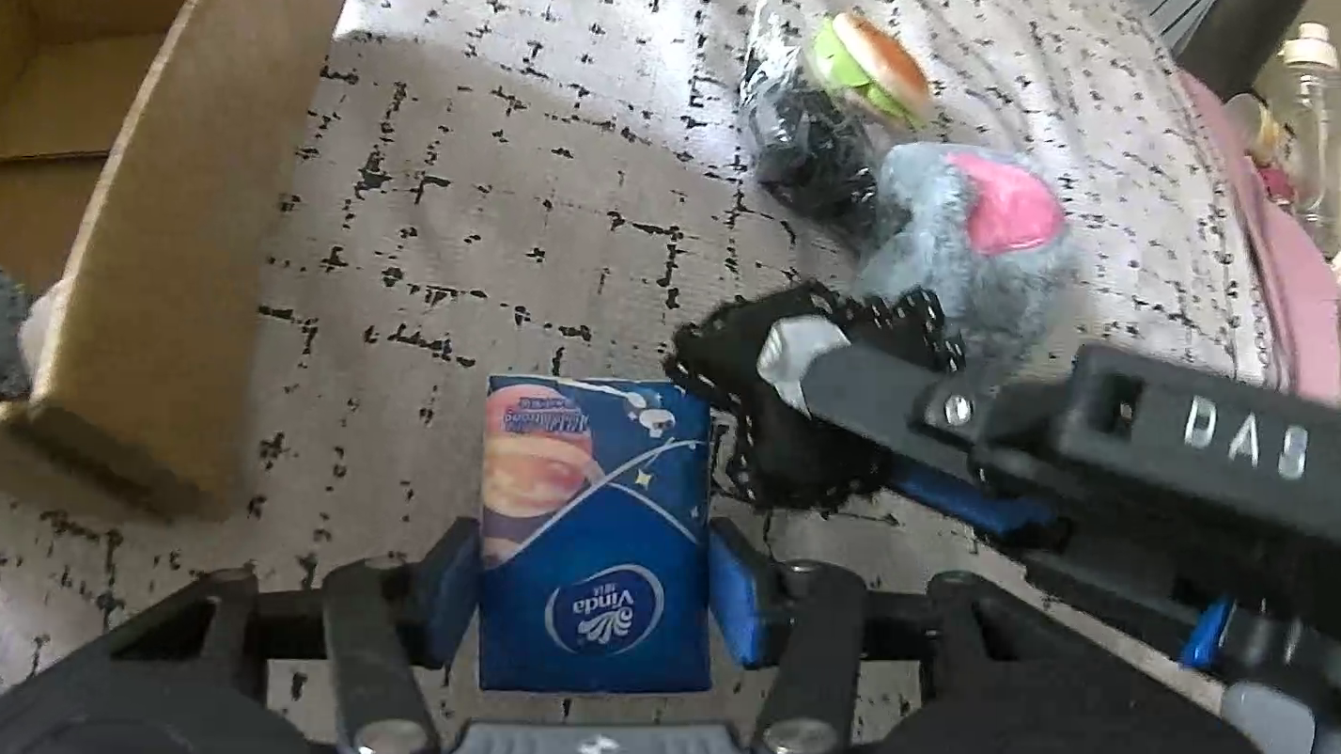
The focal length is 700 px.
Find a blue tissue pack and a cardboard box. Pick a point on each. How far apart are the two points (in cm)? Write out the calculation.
Blue tissue pack: at (597, 470), depth ≈ 13.2 cm
Cardboard box: at (85, 75), depth ≈ 20.4 cm
Difference in the image plane ≈ 24.2 cm
Depth difference = 20.4 − 13.2 = 7.2 cm
Straight-line distance = √(difference in the image plane² + depth difference²) = √(24.2² + 7.2²) = 25.2 cm
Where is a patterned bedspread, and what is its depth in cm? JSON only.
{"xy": [519, 181], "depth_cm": 22.4}
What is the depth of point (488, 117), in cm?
23.2
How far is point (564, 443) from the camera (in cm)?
13.3
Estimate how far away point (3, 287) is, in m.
0.157
